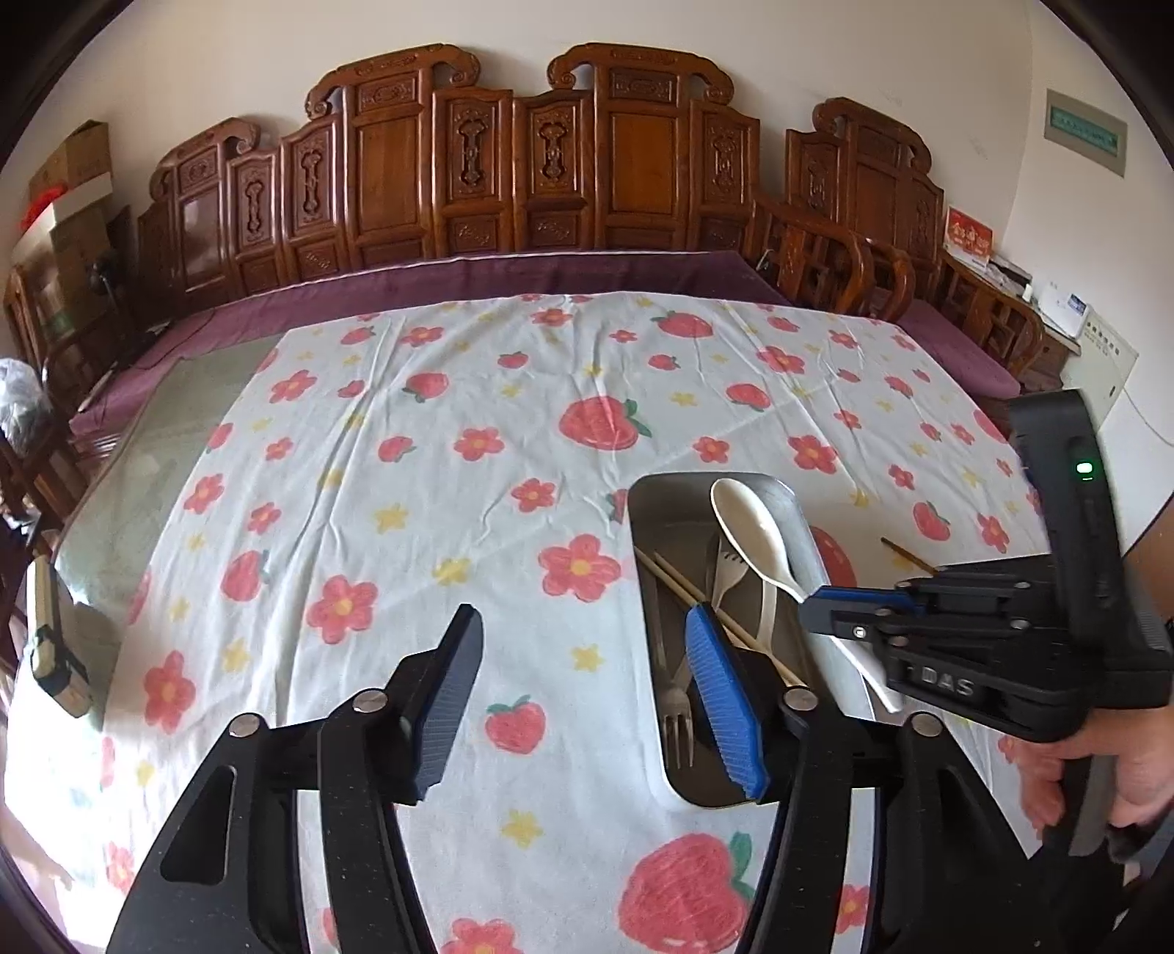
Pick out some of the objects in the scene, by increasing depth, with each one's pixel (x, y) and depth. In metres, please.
metal fork: [673, 705]; 0.245 m
wooden chopstick: [684, 590]; 0.292 m
metal tray: [671, 515]; 0.327 m
strawberry print tablecloth: [376, 476]; 0.362 m
purple seat cushion: [726, 275]; 1.004 m

